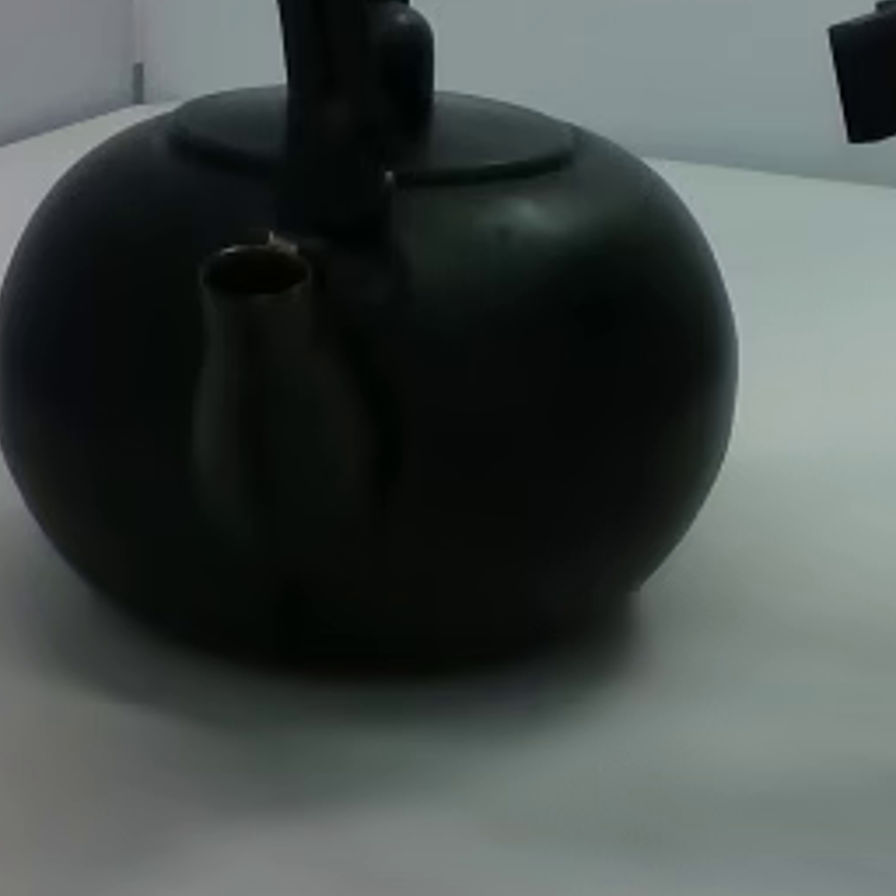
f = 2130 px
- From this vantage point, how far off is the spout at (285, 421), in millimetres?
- about 292 mm
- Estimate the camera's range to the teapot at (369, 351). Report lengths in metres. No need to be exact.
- about 0.32 m
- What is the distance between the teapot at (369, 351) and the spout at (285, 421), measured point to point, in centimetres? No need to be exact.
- about 3 cm
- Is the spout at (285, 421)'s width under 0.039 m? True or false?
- true
